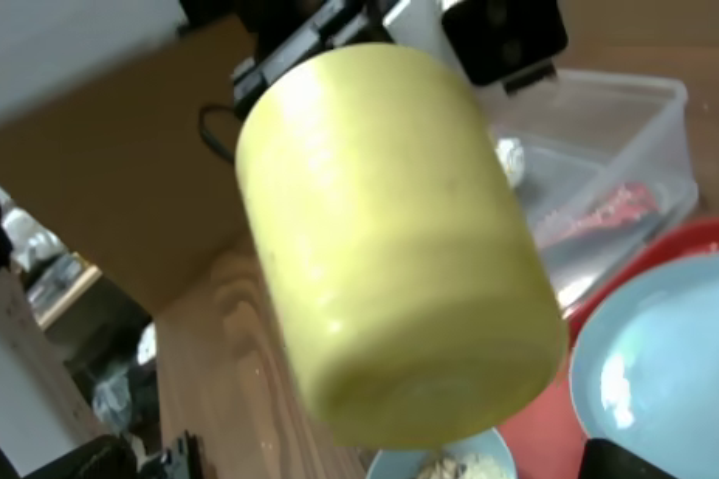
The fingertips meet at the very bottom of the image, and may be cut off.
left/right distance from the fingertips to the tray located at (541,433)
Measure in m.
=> right: 0.139 meters
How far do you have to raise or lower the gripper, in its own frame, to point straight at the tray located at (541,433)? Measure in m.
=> down: 0.189 meters
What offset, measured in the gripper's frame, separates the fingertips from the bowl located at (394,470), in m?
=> right: 0.031 meters, down: 0.229 meters and forward: 0.224 meters
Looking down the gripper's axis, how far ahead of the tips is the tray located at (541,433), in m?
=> 0.221 meters
